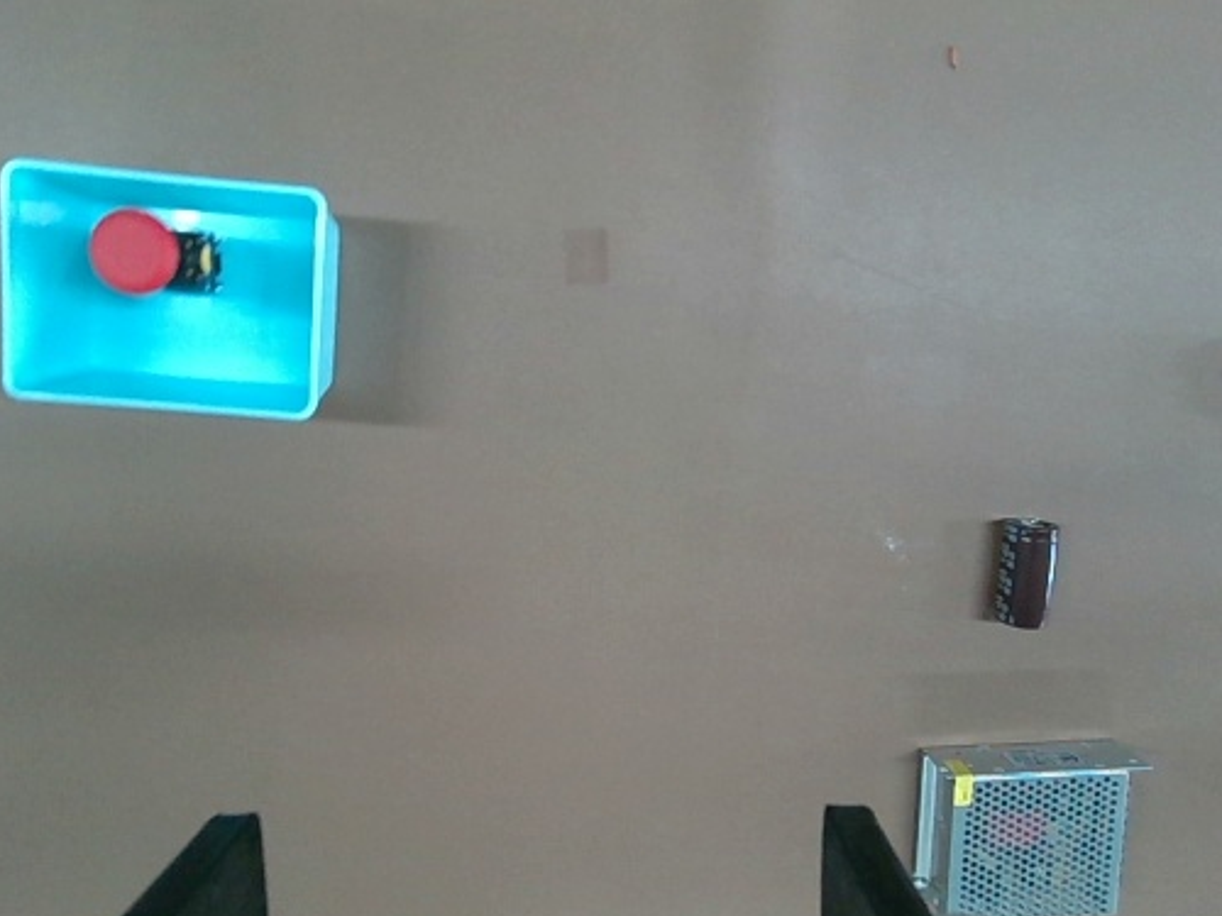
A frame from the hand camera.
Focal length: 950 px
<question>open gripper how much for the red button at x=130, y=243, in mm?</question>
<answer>I'd put it at 38 mm.</answer>
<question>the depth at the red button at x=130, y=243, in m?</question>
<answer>About 0.425 m from the camera.</answer>
